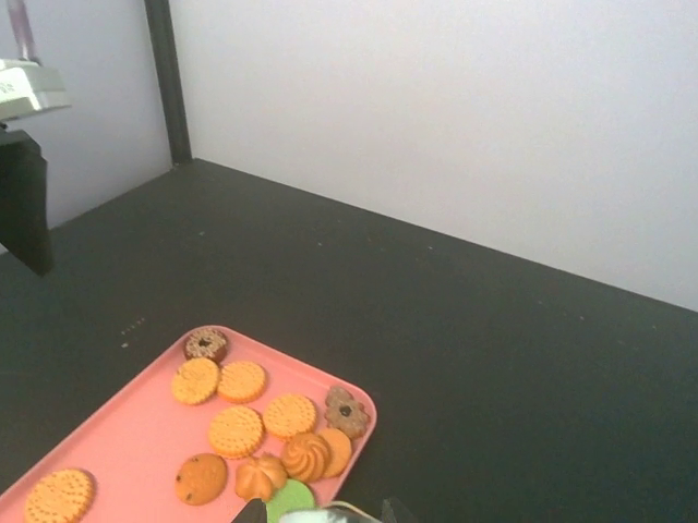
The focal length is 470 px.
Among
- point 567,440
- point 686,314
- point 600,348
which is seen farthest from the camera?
point 686,314

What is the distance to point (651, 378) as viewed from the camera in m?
0.494

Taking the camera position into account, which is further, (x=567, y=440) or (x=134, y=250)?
(x=134, y=250)

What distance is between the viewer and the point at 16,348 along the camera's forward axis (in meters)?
0.478

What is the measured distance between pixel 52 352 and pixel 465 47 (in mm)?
585

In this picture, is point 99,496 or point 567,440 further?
point 567,440

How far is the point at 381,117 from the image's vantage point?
2.238ft

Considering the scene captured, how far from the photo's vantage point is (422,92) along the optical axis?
2.080 ft

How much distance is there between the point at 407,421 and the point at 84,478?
27.5cm

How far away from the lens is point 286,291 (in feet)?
1.901

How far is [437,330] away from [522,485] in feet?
0.599

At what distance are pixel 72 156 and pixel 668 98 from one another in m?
0.807

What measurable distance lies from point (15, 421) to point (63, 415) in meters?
0.042

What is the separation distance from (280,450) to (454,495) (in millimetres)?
146

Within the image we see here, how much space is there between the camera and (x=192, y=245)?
652mm

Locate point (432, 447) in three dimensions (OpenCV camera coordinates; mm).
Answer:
(72, 162, 416)

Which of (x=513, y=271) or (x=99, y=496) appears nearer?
(x=99, y=496)

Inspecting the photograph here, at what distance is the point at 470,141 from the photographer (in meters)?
0.635

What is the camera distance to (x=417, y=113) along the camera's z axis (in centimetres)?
65.3

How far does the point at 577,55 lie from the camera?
1.736ft

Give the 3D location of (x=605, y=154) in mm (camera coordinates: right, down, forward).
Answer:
(297, -125, 565)

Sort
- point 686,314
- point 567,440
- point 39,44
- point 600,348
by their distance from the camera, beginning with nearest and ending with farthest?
point 567,440, point 600,348, point 686,314, point 39,44

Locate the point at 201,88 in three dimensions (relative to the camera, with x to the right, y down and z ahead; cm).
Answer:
(-26.4, -30.8, 82.5)
